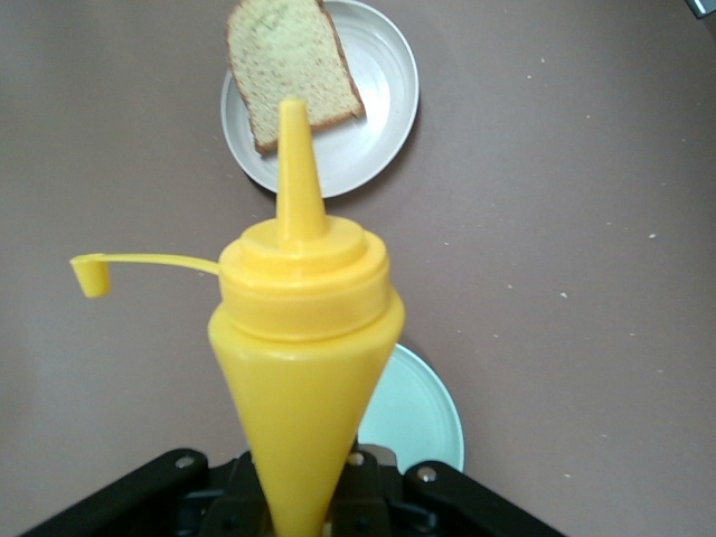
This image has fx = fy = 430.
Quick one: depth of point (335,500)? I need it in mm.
95 millimetres.
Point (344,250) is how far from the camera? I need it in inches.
3 inches.
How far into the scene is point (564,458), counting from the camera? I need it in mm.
371 millimetres.
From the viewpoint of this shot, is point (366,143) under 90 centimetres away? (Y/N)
Y.
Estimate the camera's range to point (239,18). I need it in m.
0.41 metres.
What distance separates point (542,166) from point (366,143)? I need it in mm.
165 millimetres.
